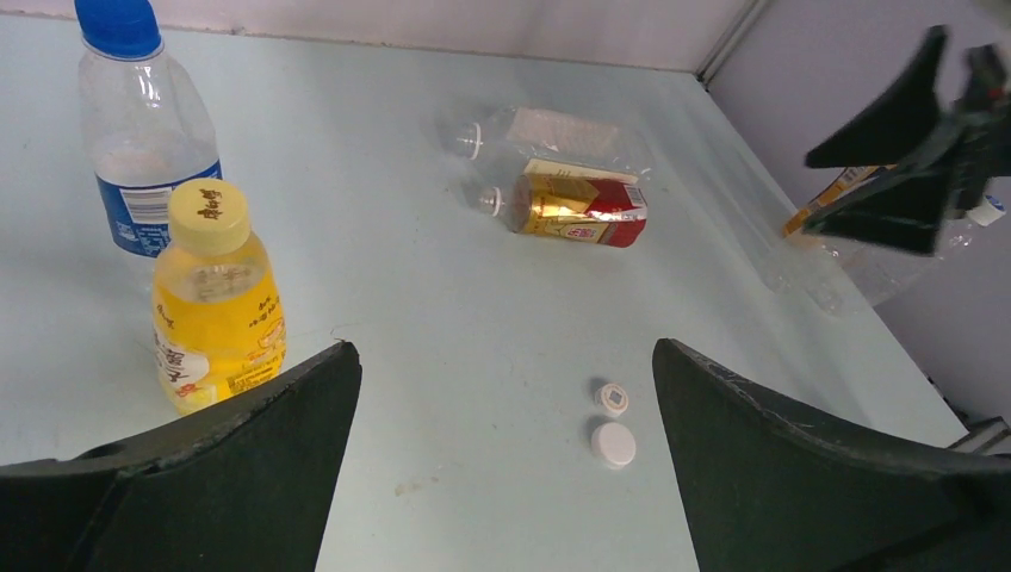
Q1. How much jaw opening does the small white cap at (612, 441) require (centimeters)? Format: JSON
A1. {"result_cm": 4.1}

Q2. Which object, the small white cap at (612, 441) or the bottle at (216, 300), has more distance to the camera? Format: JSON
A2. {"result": "small white cap"}

